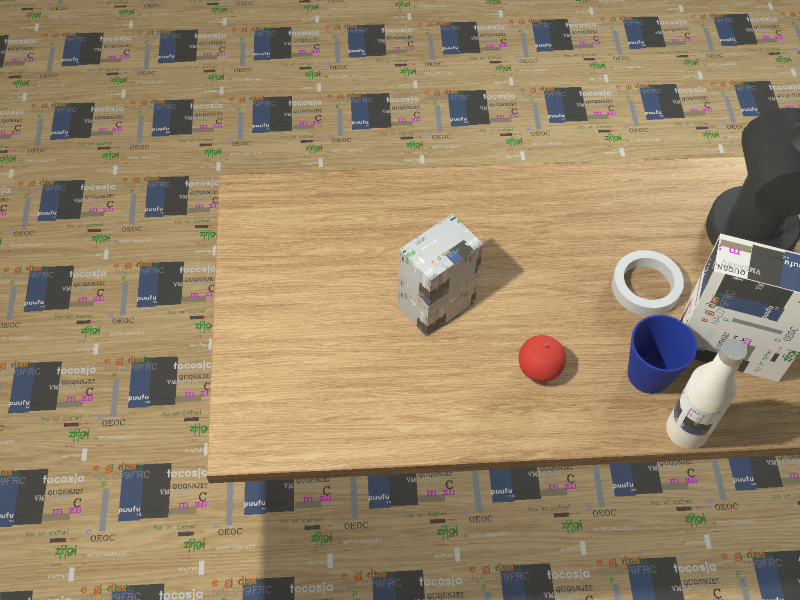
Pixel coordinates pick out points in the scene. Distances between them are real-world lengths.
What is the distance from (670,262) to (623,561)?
740 millimetres

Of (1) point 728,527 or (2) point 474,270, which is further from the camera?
(1) point 728,527

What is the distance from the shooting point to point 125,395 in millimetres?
2239

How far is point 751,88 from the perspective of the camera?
2.738 meters

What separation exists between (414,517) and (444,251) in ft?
2.735

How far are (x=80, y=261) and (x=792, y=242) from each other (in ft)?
5.134

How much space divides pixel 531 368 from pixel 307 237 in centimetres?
41.7

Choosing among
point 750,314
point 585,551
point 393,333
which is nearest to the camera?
point 750,314

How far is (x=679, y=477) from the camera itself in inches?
85.05

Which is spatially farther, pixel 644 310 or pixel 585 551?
pixel 585 551

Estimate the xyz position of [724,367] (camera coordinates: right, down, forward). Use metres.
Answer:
(0.400, 0.083, 1.294)

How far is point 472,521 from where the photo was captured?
6.900 feet

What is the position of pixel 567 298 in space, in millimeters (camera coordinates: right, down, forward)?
(254, -2, 1587)

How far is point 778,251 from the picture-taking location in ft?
4.493

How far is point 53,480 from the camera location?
213.4cm

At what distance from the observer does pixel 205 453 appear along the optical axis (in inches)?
85.48

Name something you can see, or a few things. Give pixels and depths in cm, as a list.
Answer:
- box [748, 305]: 139.0 cm
- cup [659, 351]: 151.9 cm

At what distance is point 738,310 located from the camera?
55.34 inches
